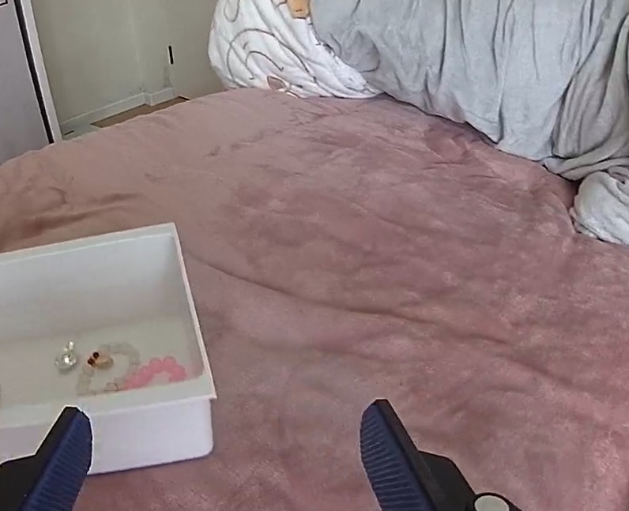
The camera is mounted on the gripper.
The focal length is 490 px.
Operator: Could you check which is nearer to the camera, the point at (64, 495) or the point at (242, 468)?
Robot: Pretty sure it's the point at (64, 495).
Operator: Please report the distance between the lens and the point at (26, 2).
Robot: Somewhere near 53.3 inches.
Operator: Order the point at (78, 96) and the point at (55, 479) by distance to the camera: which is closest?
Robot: The point at (55, 479), it seems.
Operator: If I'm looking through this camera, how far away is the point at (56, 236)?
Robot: About 20.8 inches.
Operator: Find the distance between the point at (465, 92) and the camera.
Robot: I'd estimate 29.6 inches.
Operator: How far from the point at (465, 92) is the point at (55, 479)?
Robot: Around 31.6 inches.
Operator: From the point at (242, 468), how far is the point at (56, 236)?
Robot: They're about 15.0 inches apart.
